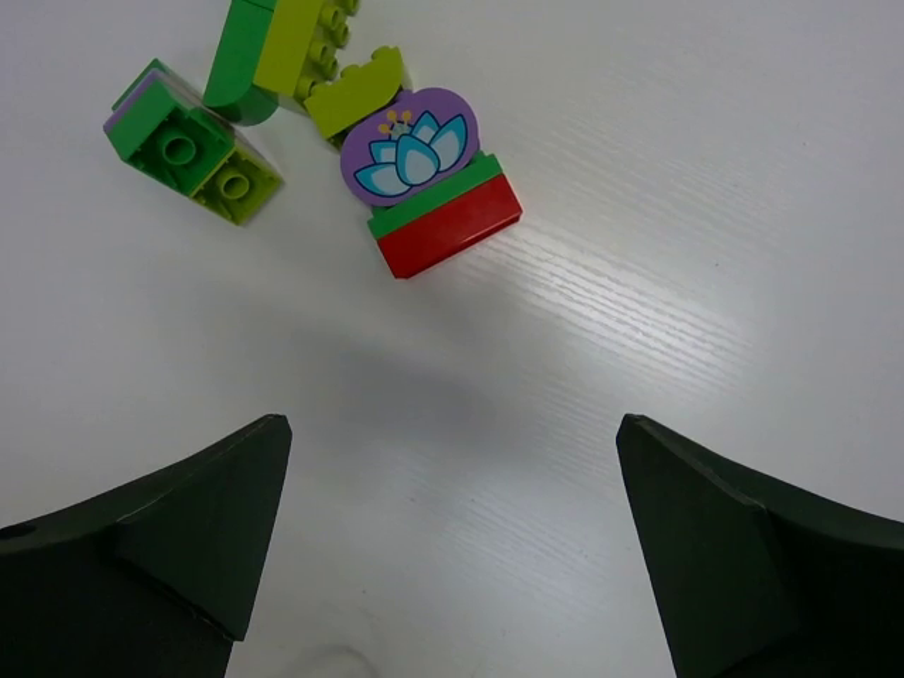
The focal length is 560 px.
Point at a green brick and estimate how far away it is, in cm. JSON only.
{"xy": [387, 219], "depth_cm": 24.4}
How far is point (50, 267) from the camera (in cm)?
28.6
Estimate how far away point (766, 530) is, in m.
0.079
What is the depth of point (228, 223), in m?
0.278
